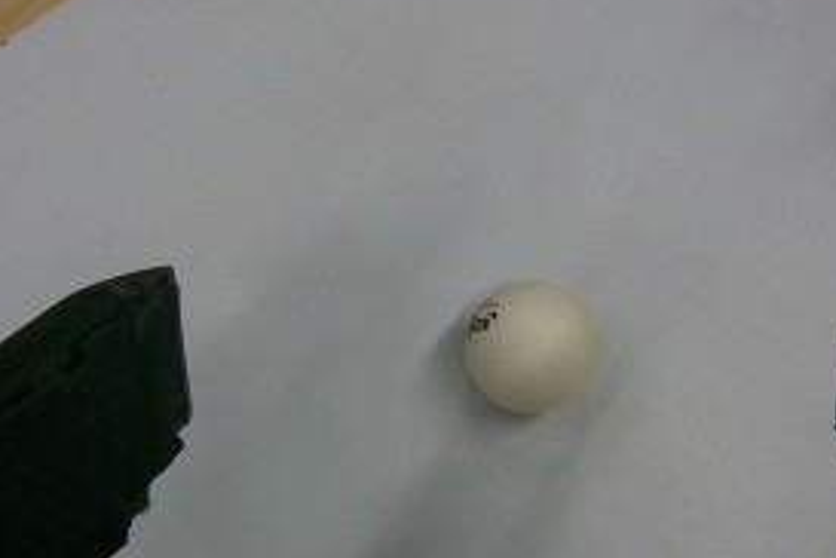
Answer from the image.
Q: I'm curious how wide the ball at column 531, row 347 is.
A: 1.6 in
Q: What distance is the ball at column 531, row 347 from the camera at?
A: 7.4 in
